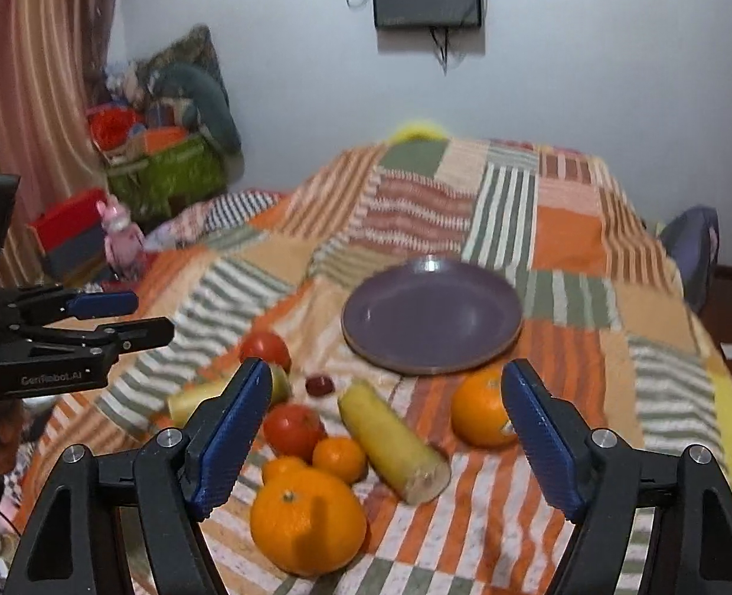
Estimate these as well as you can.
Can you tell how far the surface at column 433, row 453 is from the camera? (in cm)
22.2 centimetres

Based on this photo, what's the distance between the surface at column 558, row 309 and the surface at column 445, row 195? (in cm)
31.3 centimetres

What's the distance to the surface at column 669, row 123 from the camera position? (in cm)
94.8 centimetres

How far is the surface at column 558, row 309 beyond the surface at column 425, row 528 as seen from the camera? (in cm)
18.1 centimetres

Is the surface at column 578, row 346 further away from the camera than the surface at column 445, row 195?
nope

